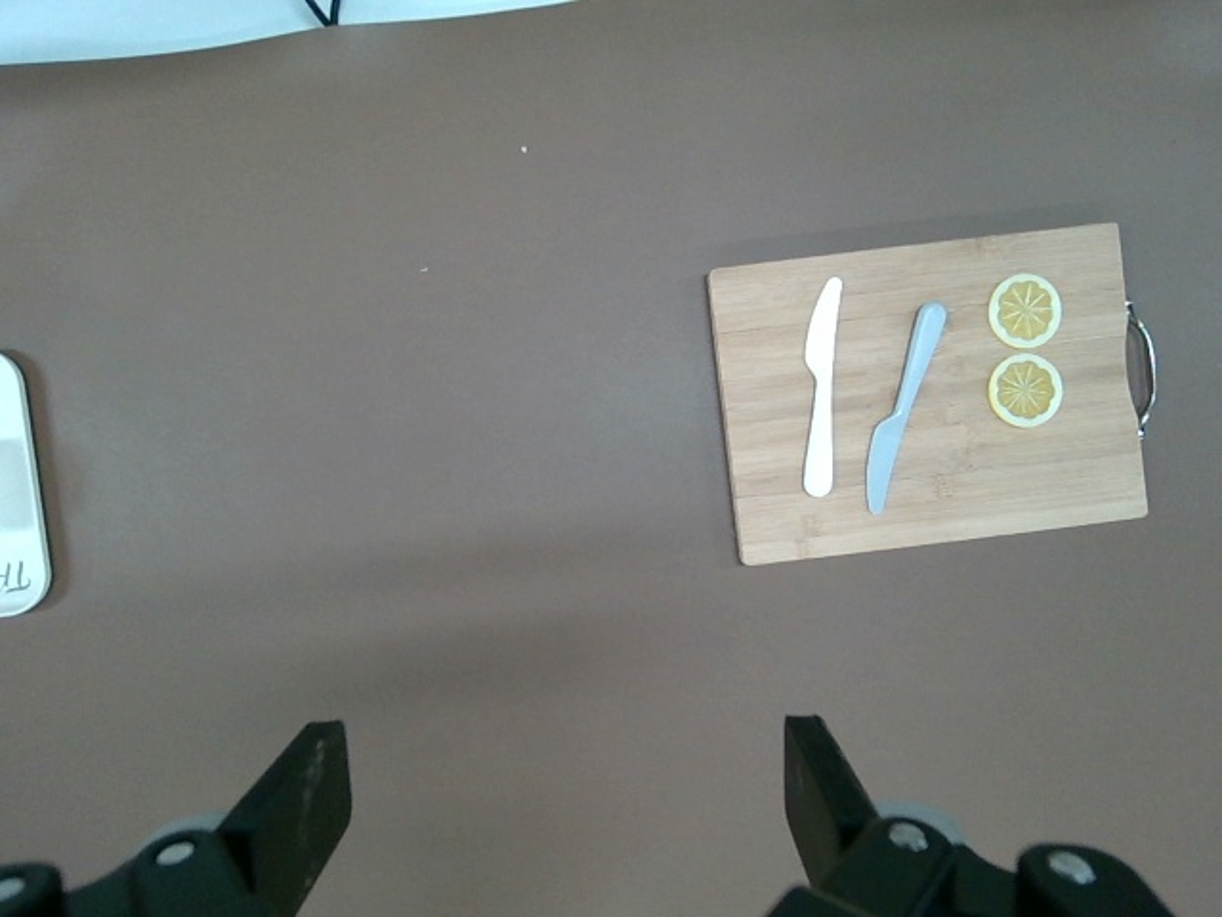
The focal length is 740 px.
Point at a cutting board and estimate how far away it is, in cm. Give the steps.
Position in the image: (930, 419)
Edge pixels: (723, 418), (1127, 370)
Size in the image = sqrt((1127 - 723)^2 + (418 - 370)^2) = 407 px
Physical size ≈ 33.0 cm
Distance = focal length * physical size / size in the image = 740 * 33.0 / 407 = 60.0 cm
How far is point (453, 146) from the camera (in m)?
0.599
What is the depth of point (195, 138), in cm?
59.9
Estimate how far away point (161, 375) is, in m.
0.604
